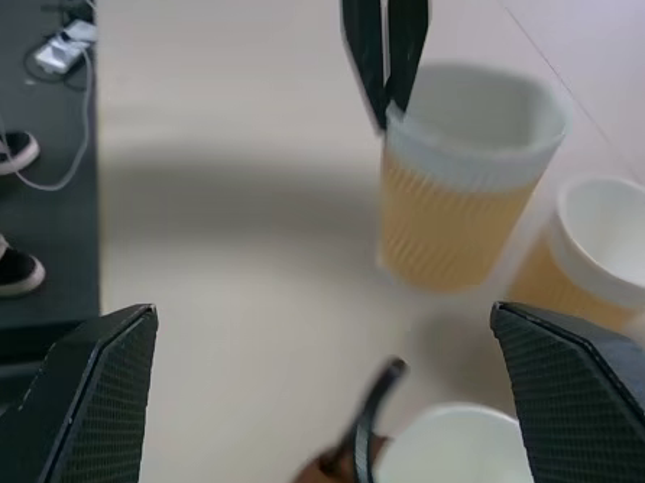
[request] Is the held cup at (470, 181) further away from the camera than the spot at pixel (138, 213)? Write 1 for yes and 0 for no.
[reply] 0
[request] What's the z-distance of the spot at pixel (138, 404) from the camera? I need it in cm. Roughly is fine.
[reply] about 9 cm
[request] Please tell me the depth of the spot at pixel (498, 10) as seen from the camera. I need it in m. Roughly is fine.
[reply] about 0.60 m
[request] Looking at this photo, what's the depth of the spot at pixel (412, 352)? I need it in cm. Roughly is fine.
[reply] about 33 cm
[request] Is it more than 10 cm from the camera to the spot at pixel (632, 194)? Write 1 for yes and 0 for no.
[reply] 1
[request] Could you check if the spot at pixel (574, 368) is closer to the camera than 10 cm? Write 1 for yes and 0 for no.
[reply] 1
